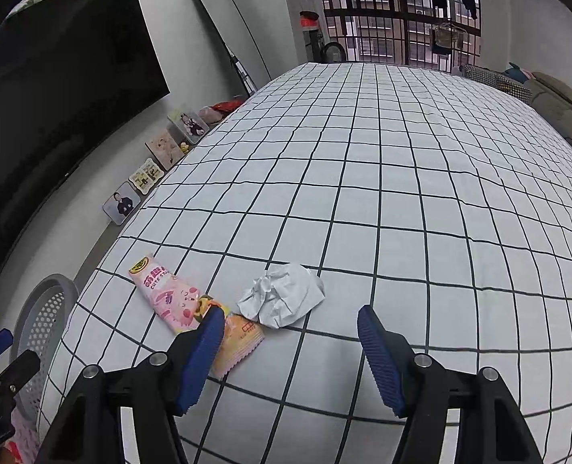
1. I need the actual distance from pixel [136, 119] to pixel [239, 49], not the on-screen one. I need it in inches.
39.8 in
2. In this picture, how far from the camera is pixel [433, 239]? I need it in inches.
6.8 in
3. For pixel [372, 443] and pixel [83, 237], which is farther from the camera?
pixel [83, 237]
